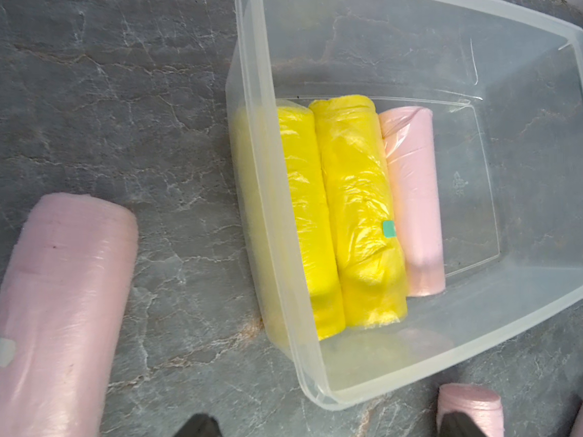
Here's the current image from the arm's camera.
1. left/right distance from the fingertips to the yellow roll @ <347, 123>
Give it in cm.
Right: 1.7 cm
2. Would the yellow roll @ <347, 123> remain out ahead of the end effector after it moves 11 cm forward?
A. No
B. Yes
B
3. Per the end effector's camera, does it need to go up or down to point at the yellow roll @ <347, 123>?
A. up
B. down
A
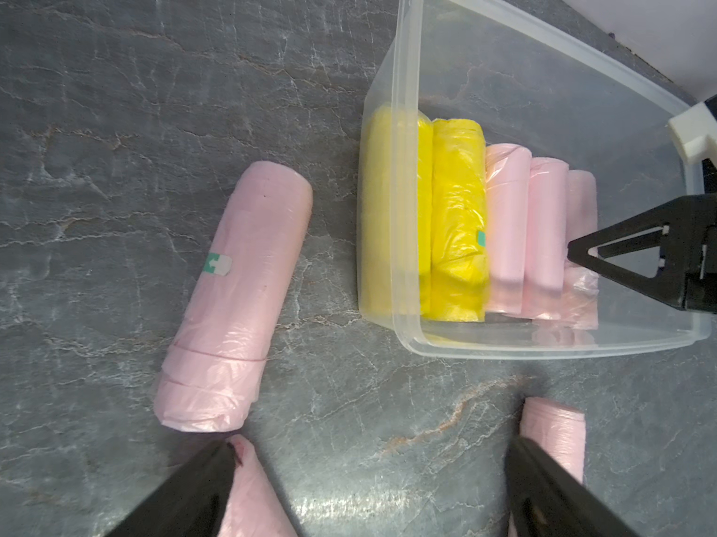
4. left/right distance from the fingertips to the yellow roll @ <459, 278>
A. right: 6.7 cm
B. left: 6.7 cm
A
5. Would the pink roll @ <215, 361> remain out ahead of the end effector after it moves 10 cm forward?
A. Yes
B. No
B
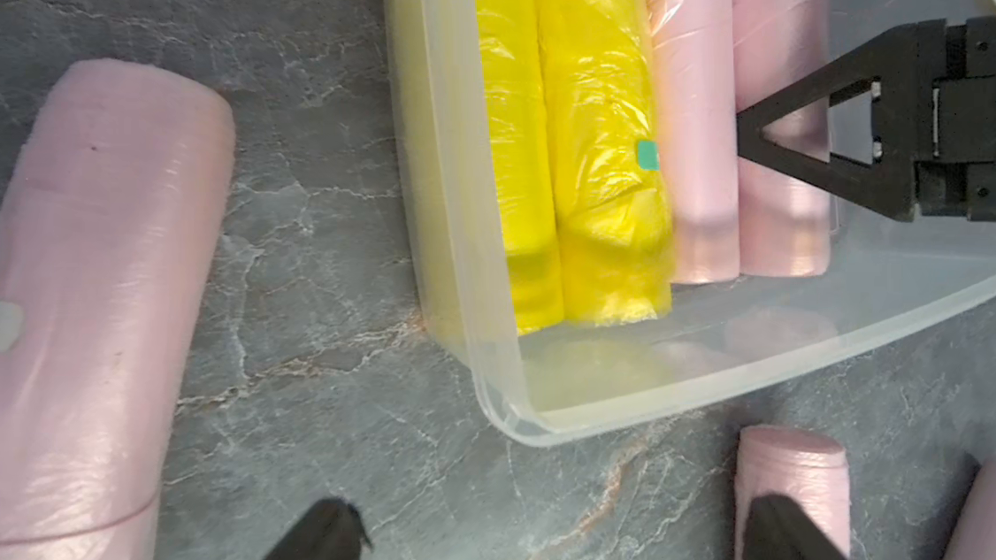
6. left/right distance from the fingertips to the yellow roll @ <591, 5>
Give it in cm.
Right: 1.9 cm
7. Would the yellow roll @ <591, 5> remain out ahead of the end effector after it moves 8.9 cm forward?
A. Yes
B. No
A
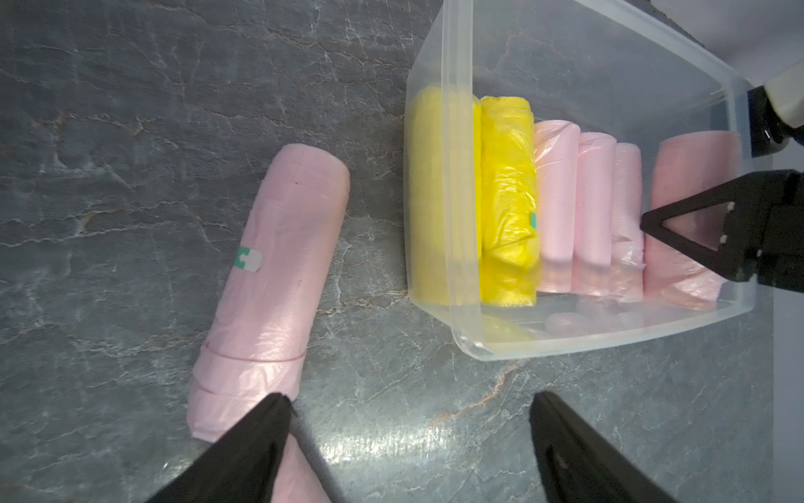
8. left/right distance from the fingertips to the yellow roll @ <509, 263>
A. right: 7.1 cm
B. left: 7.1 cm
A
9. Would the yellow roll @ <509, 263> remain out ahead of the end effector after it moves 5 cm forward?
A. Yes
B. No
A
